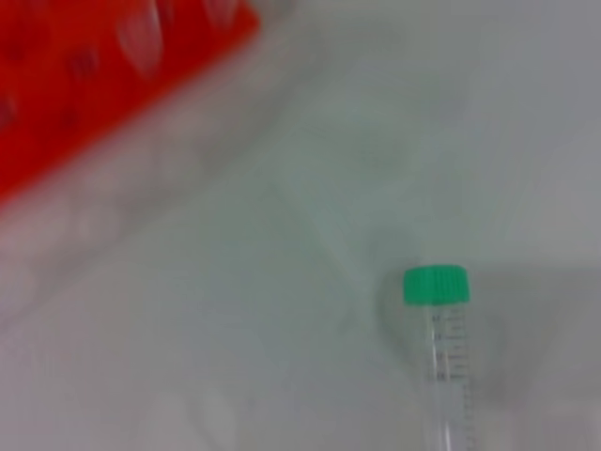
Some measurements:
1. What's the camera's distance to the tube located at (443, 362)? No need to be exact.
0.22 metres
2. In terms of distance to the camera, which is greater: the spot at pixel (75, 394) or the spot at pixel (405, 16)?
the spot at pixel (405, 16)
3. Tell me if the spot at pixel (220, 275) is beyond 0.09 metres from the camera. Write 1 for yes and 0 for no.
1
